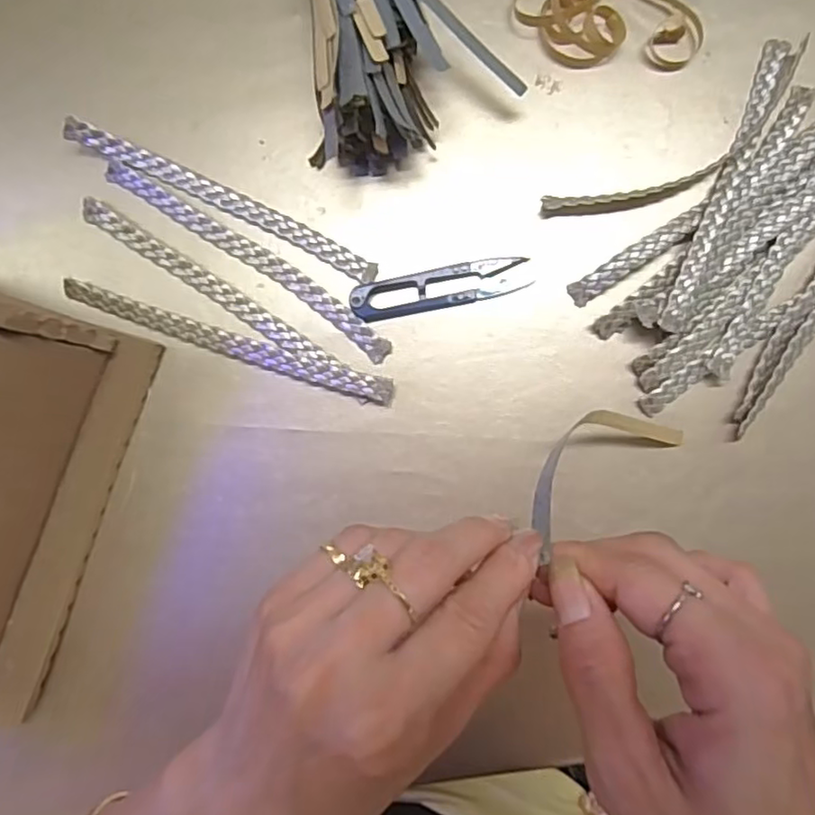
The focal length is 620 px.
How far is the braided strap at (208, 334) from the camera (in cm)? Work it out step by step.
Endpoints: (63, 291), (393, 396)
Actual size: about 19.2 cm
Size in pixels = sqrt((393 - 63)^2 + (396 - 291)^2) = 346 px
Distance = focal length * actual size / size in pixels = 620 * 19.2 / 346 = 34.4 cm
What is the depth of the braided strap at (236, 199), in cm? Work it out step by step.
Endpoints: (64, 122), (376, 274)
Actual size: about 19.5 cm
Size in pixels = sqrt((376 - 64)^2 + (274 - 122)^2) = 347 px
Distance = focal length * actual size / size in pixels = 620 * 19.5 / 347 = 34.8 cm
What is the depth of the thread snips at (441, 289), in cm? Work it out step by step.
Endpoints: (349, 301), (527, 264)
Actual size: about 10.3 cm
Size in pixels = sqrt((527 - 349)^2 + (301 - 264)^2) = 182 px
Distance = focal length * actual size / size in pixels = 620 * 10.3 / 182 = 35.1 cm
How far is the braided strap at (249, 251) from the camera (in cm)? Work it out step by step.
Endpoints: (113, 162), (390, 353)
Actual size: about 18.9 cm
Size in pixels = sqrt((390 - 113)^2 + (353 - 162)^2) = 336 px
Distance = focal length * actual size / size in pixels = 620 * 18.9 / 336 = 34.9 cm
